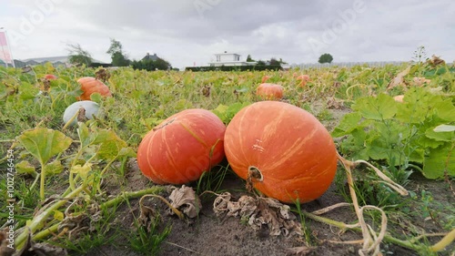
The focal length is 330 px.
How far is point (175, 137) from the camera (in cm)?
113.3
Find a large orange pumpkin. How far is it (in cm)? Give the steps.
Location: (281, 151)
Edges: (231, 120), (331, 181)
Apparent span = √((331 - 231)² + (181 - 120)²) = 117 px
True span ≈ 35.5 cm
Depth = focal length × true span / apparent span = 330 × 35.5 / 117 = 100.1 cm
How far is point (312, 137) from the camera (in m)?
0.986
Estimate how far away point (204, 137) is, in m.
1.144
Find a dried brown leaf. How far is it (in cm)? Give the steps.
Location: (259, 213)
Edges: (215, 199), (300, 226)
Apparent span = √((300 - 215)² + (226 - 199)²) = 89 px
True span ≈ 26.8 cm
Depth = focal length × true span / apparent span = 330 × 26.8 / 89 = 99.4 cm
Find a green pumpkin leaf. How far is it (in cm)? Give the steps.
Location: (45, 143)
Edges: (19, 141), (70, 144)
Apparent span = √((70 - 19)² + (144 - 141)²) = 51 px
True span ≈ 15.3 cm
Depth = focal length × true span / apparent span = 330 × 15.3 / 51 = 99.0 cm
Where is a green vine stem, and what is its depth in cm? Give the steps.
Location: (102, 206)
Edges: (25, 237), (158, 186)
Apparent span = √((158 - 25)² + (237 - 186)²) = 142 px
True span ≈ 44.5 cm
Depth = focal length × true span / apparent span = 330 × 44.5 / 142 = 103.4 cm
